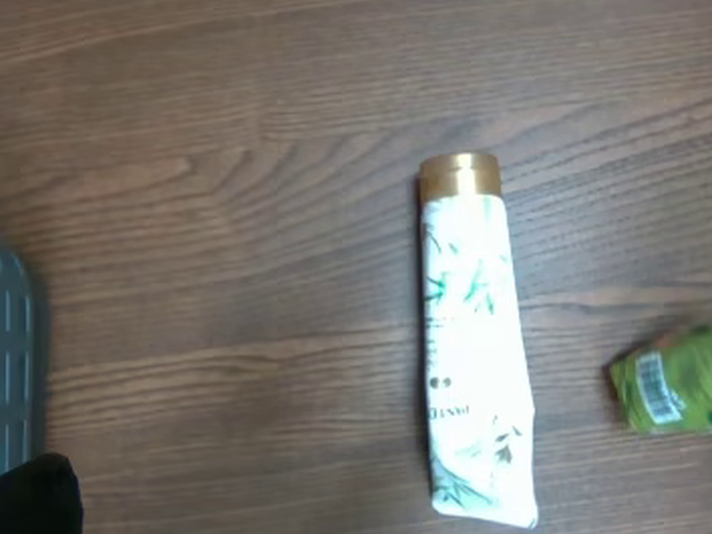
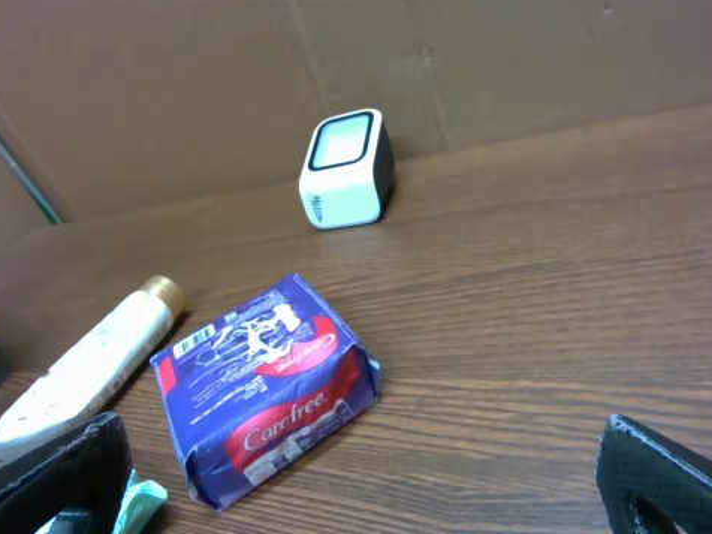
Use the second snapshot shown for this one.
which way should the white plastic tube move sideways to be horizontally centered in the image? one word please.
Right
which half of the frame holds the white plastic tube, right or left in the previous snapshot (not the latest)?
Right
